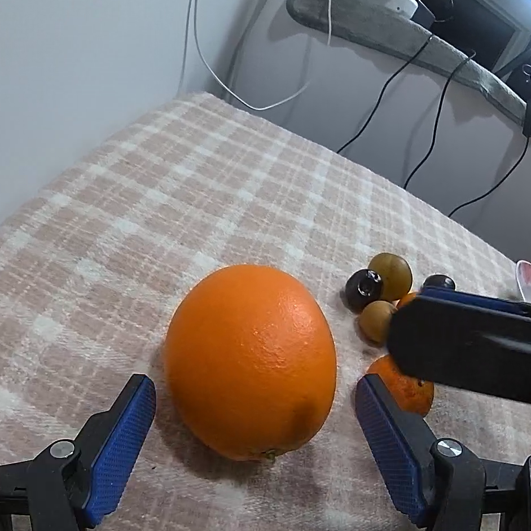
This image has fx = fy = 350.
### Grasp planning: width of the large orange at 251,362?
6.0 centimetres

